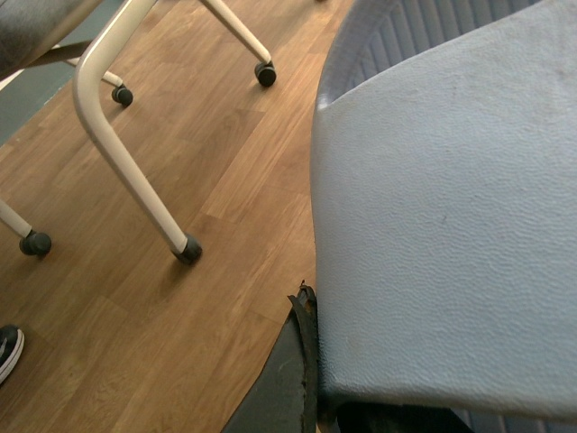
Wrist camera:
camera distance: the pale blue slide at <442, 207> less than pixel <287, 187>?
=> yes
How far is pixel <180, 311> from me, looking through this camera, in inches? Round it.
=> 25 in from the camera.
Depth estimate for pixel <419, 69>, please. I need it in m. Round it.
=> Close to 0.07 m.
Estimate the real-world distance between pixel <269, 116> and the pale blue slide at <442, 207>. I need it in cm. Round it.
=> The distance is about 80 cm.
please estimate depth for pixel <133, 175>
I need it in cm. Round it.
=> Pixel <133, 175> sits about 52 cm away.
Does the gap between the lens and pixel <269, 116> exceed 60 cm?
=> yes
